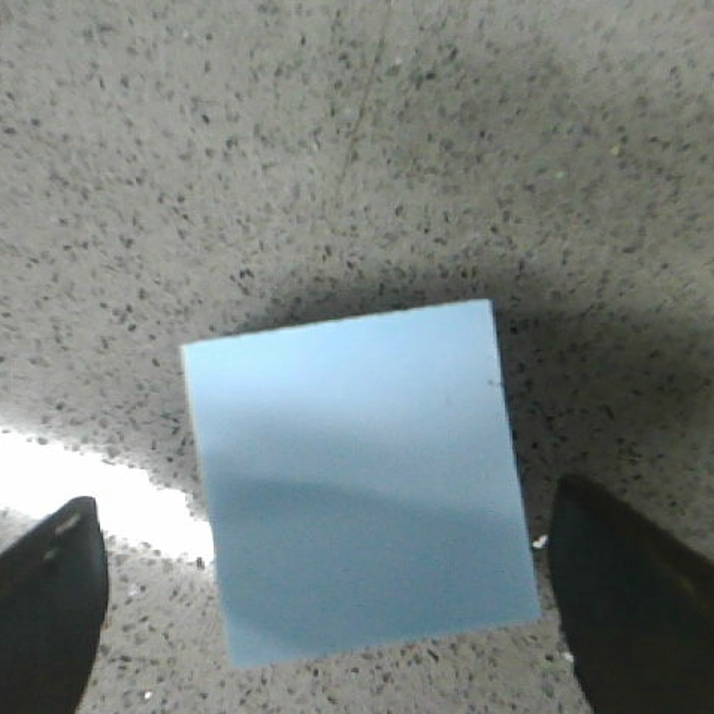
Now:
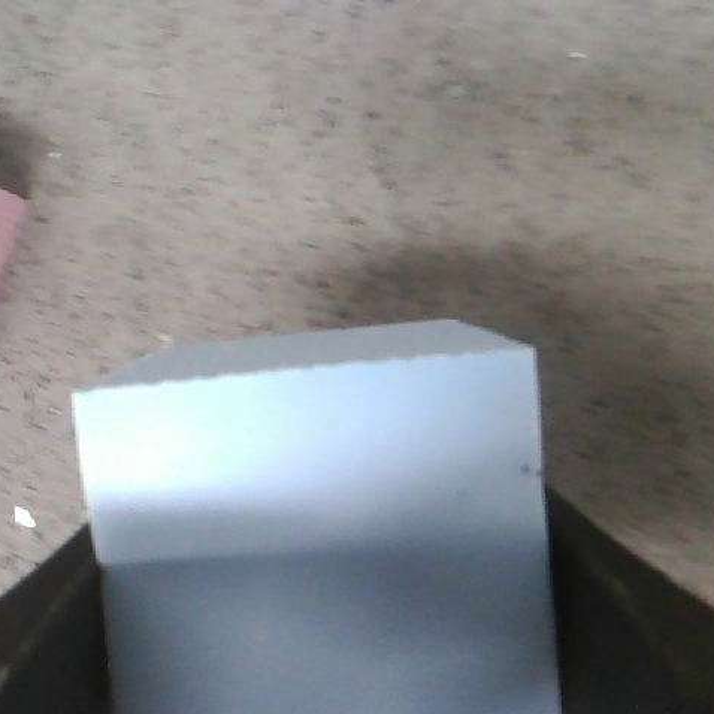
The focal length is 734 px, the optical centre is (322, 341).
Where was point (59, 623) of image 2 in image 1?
on the gripper
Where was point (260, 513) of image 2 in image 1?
moved
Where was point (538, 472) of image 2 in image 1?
moved
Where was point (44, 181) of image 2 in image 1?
out of view
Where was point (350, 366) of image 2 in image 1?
moved
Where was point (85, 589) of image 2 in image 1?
on the gripper
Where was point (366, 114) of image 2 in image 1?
out of view
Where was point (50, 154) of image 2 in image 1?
out of view
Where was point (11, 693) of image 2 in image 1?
on the gripper
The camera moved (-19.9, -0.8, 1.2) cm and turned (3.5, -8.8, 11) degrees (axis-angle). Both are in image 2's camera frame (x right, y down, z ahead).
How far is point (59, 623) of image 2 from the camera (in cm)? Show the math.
In image 1: it moves with the camera, so can't triangulate
Depth: about 7.8 cm
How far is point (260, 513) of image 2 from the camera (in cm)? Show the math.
In image 1: it moved, so can't triangulate
Depth: about 9.7 cm
